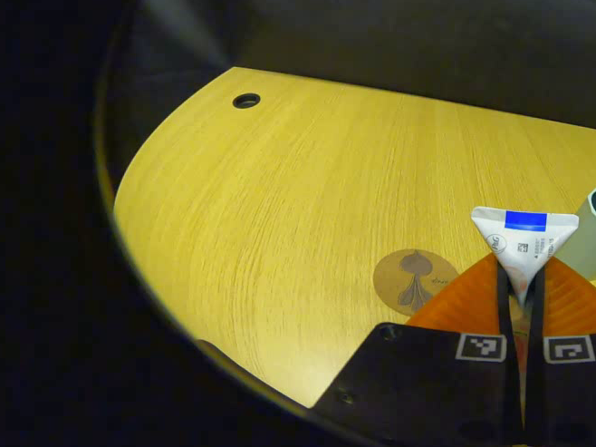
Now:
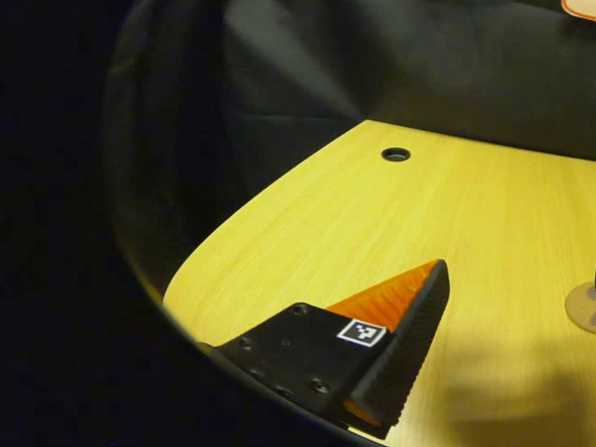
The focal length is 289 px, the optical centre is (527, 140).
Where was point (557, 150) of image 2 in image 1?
[419, 95]
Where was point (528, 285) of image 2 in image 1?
[335, 246]
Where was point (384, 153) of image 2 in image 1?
[236, 100]
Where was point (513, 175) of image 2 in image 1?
[359, 121]
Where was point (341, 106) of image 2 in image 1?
[212, 56]
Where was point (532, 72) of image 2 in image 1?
[391, 9]
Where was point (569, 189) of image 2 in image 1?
[418, 136]
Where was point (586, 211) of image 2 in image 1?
[429, 162]
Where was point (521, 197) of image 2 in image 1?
[358, 145]
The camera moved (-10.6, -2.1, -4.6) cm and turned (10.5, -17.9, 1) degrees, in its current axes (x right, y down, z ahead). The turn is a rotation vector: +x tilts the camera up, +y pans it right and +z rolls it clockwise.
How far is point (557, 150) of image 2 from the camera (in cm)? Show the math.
Match in image 1: (419, 95)
Lens distortion: too large to triangulate
Estimated depth ≈ 64.9 cm
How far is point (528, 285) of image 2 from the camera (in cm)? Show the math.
Match in image 1: (335, 246)
Lens distortion: too large to triangulate
Estimated depth ≈ 27.1 cm
